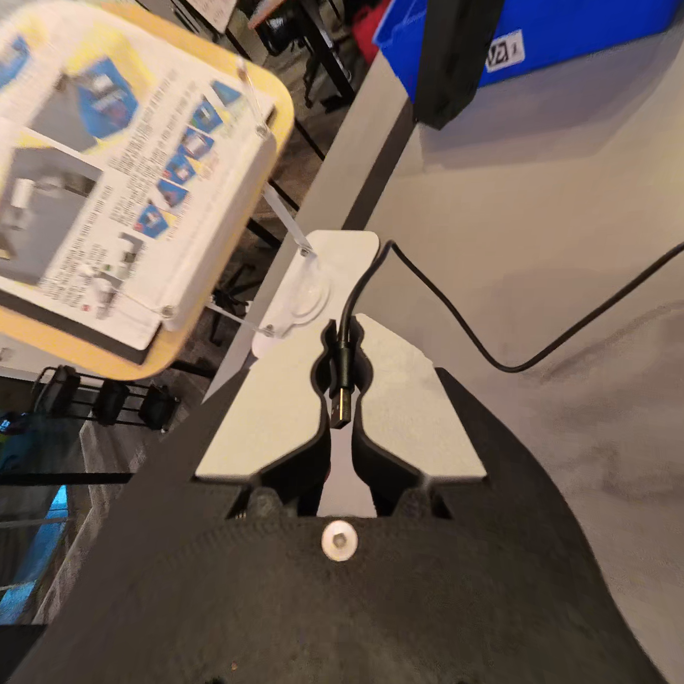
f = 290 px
<question>Figure out whether the point at column 652, row 356 or the point at column 384, row 230 is nearer the camera.</question>
<answer>The point at column 652, row 356.</answer>
<question>How far does the point at column 599, row 245 lie from the point of view of this shot?</question>
<answer>23.0 centimetres.</answer>
<question>Distance of the point at column 224, row 197 from the lens?</question>
<answer>26.1 centimetres.</answer>
<question>Which one is more distant from the lens: the point at column 9, row 529 or the point at column 108, row 66?</question>
<answer>The point at column 9, row 529.</answer>
<question>Distance, the point at column 652, row 356 to the point at column 9, row 529?</question>
<answer>544.8 centimetres.</answer>
